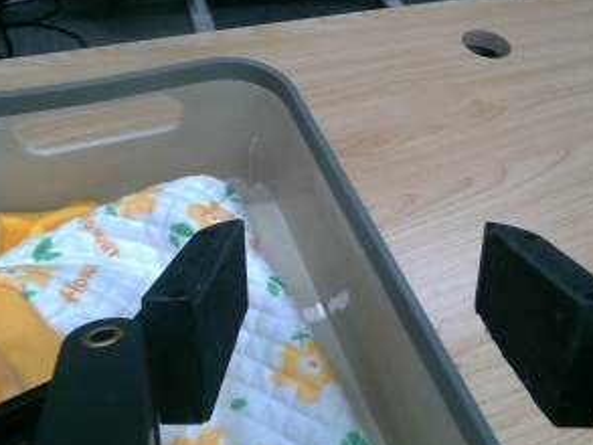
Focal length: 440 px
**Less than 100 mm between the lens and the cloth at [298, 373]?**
no

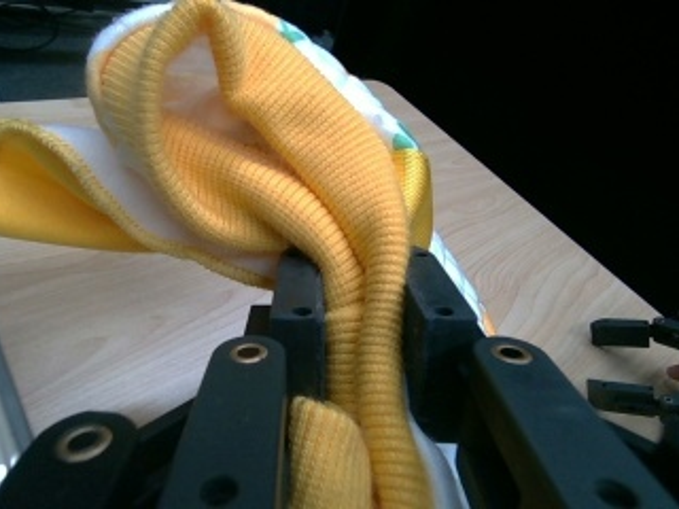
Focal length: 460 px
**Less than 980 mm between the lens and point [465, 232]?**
yes

